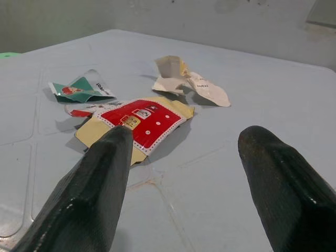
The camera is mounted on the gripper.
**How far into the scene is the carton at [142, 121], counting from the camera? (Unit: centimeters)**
Depth: 25.5 cm.

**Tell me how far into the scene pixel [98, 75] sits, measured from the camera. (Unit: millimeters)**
357 mm, roughly.

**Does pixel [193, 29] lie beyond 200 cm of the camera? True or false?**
False

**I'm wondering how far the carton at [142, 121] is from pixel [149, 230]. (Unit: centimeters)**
Just about 12.6 cm.

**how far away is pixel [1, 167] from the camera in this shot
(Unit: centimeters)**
19.7 cm.

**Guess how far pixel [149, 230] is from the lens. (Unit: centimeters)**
About 16.2 cm.

